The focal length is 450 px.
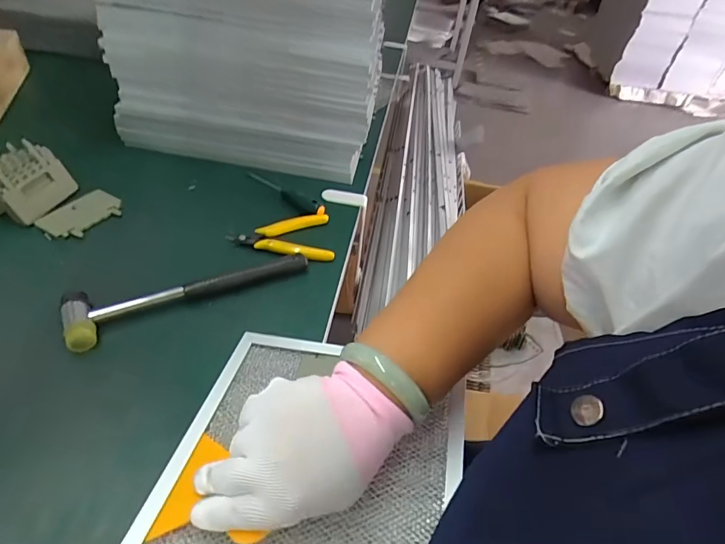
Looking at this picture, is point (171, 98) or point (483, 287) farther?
point (171, 98)

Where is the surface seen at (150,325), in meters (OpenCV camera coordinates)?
(-0.201, 0.051, 0.426)

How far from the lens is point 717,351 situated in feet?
0.56

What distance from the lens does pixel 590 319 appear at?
0.856ft

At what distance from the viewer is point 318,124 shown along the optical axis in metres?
0.58

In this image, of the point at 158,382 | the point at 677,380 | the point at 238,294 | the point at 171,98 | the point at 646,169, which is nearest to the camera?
the point at 677,380

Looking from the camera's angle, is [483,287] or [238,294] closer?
[483,287]

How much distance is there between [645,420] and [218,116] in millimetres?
586

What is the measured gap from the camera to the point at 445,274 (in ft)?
1.03

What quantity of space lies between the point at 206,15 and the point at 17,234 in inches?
13.23

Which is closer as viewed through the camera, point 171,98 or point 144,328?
point 144,328

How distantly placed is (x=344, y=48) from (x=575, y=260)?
1.326 feet

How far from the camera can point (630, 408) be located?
189 millimetres

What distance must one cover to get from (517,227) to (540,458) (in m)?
0.16

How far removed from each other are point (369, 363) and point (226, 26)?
18.33 inches

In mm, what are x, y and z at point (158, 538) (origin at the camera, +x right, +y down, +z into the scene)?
(-132, 172, 290)

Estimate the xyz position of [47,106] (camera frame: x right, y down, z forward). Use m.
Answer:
(-0.530, -0.278, 0.753)

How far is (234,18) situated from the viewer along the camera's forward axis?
543mm

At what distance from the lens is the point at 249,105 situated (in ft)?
1.89

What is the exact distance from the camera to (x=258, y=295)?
0.47m

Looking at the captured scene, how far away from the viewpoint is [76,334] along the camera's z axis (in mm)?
391

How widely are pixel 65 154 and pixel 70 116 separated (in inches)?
3.58

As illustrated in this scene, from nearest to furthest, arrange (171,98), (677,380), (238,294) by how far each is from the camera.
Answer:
(677,380) → (238,294) → (171,98)
